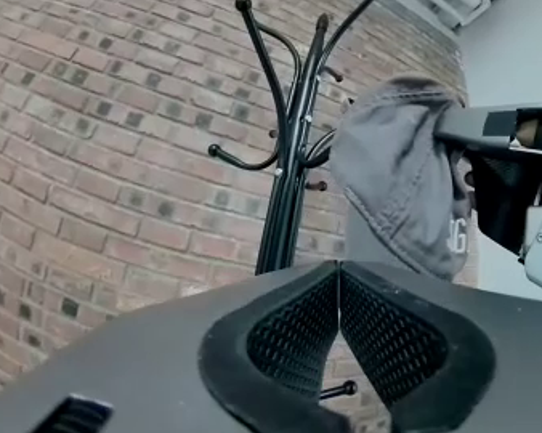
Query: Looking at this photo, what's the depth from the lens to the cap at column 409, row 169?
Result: 6.0 inches
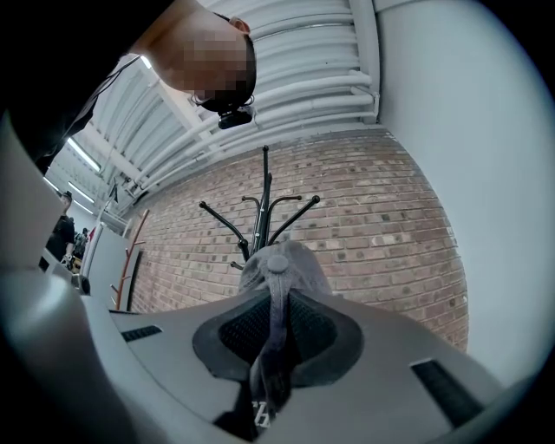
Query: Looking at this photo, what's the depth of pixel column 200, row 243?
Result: 32.7 inches
